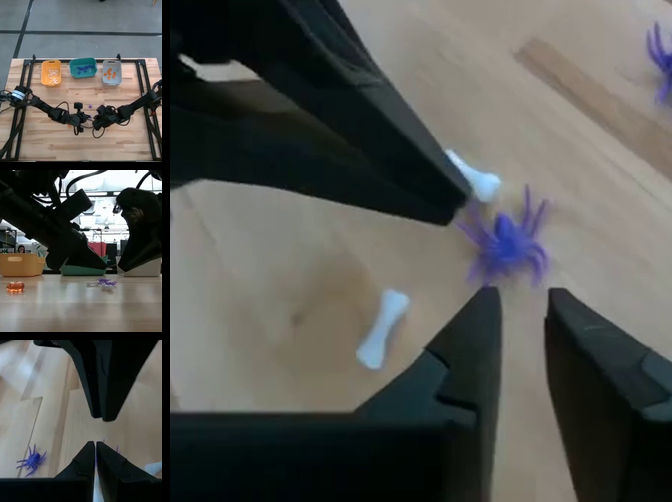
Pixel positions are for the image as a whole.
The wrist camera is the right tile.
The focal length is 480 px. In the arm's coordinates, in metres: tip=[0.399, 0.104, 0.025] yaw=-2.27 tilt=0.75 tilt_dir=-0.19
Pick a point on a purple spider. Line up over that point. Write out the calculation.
Purple spider: pixel (505, 241)
Where the gripper would land: (565, 325)
Gap right in the image ≈ -0.017 m
Gap up in the image ≈ 0.026 m
Image right, in the arm's axes = (cos(yaw), sin(yaw)) = (cos(-2.27), sin(-2.27)) = (-0.644, -0.765)
Image up, in the arm's axes = (-sin(yaw), cos(yaw)) = (0.765, -0.644)
Move = gap right · image right + gap up · image up = -0.017 · (-0.644, -0.765) + 0.026 · (0.765, -0.644) = (0.031, -0.004) m
New position = tip + move = (0.399, 0.104) + (0.031, -0.004) = (0.430, 0.100) m
Distance to move = √(0.031² + (-0.004)²) = 0.031 m
Lined up before moving (within 0.02 m)? 0.031 ≥ 0.02, so no
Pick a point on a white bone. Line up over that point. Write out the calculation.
White bone: pixel (380, 330)
Where the gripper would land: (565, 325)
Gap right in the image ≈ -0.059 m
Gap up in the image ≈ 0.000 m
Image right, in the arm's axes = (cos(yaw), sin(yaw)) = (cos(-2.27), sin(-2.27)) = (-0.644, -0.765)
Image up, in the arm's axes = (-sin(yaw), cos(yaw)) = (0.765, -0.644)
Move = gap right · image right + gap up · image up = -0.059 · (-0.644, -0.765) + 0.000 · (0.765, -0.644) = (0.038, 0.045) m
New position = tip + move = (0.399, 0.104) + (0.038, 0.045) = (0.437, 0.149) m
Distance to move = √(0.038² + 0.045²) = 0.059 m
Lined up before moving (within 0.02 m)? 0.059 ≥ 0.02, so no
